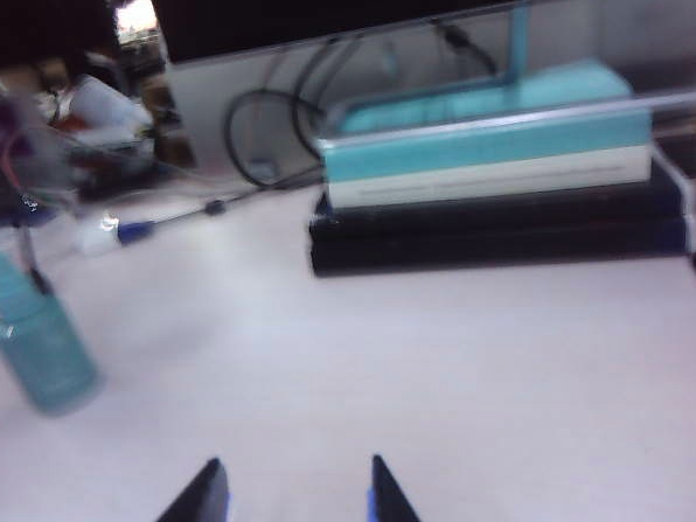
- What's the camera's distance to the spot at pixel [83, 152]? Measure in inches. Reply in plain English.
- The depth is 30 inches.
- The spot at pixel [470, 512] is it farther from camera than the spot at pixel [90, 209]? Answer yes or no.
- no
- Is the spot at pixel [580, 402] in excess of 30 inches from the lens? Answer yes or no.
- no
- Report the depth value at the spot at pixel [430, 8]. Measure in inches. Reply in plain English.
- The depth is 17 inches.
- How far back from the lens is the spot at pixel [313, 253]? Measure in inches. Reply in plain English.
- Somewhere near 18 inches.
